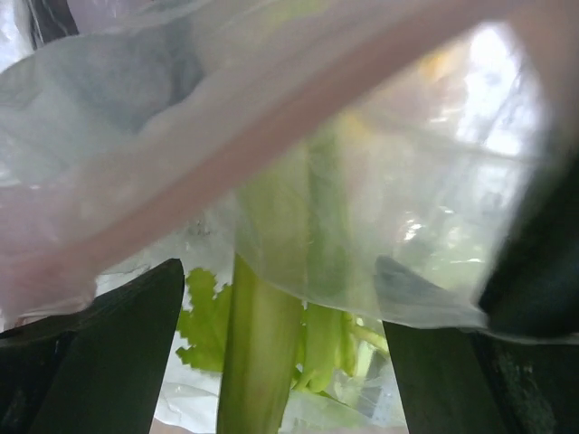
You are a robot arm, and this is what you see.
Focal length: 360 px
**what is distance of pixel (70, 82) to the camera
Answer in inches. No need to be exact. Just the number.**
6

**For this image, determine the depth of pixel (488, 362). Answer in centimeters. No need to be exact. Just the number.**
6

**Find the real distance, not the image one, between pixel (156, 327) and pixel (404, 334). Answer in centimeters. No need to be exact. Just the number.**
8

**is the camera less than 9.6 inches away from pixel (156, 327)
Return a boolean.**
True

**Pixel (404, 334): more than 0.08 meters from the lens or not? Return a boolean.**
True

